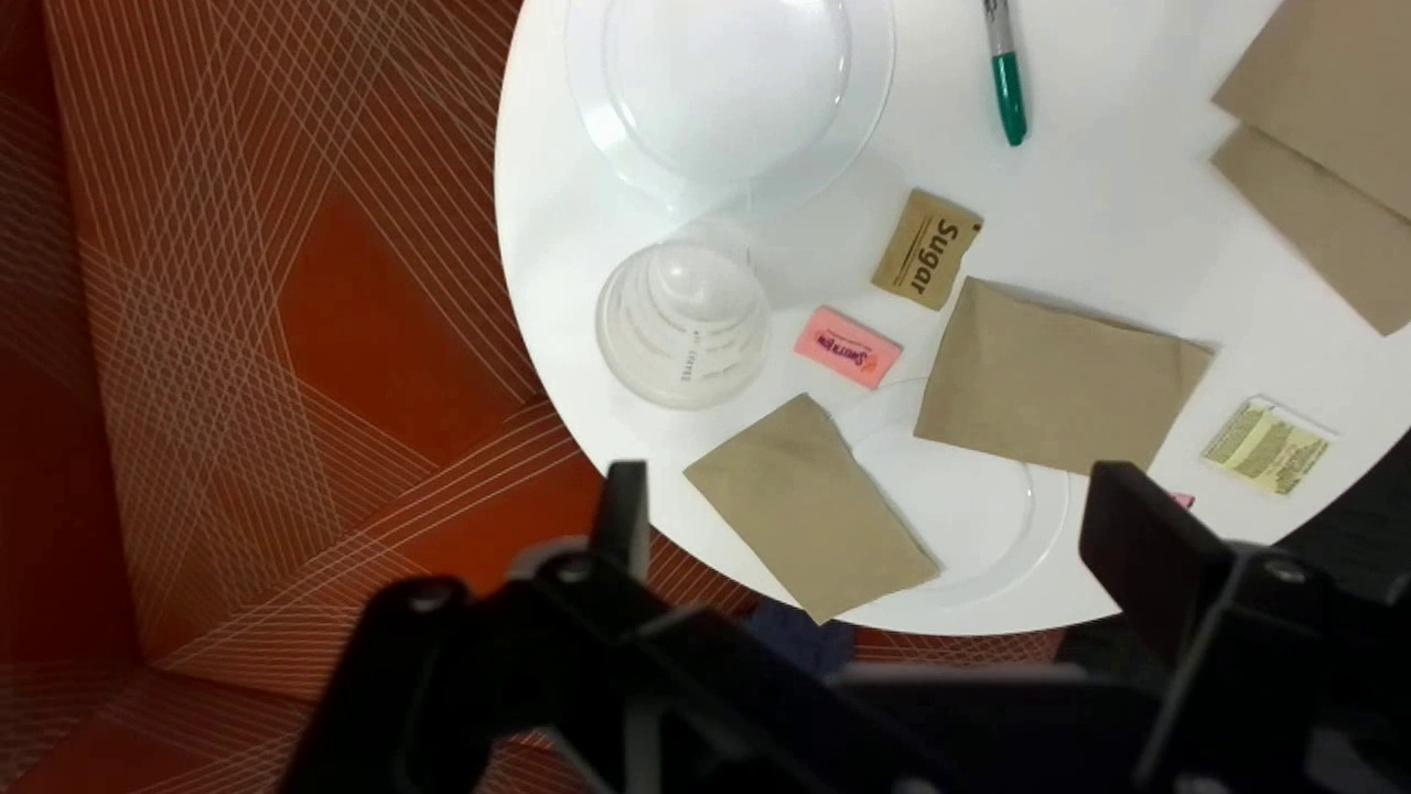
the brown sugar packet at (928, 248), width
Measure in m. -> Approx. 0.045 m
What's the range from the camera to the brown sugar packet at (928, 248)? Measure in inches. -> Approx. 19.4 in
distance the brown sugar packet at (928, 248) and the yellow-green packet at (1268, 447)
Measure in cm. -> Approx. 26.1 cm
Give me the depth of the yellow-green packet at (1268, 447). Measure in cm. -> Approx. 52.4 cm
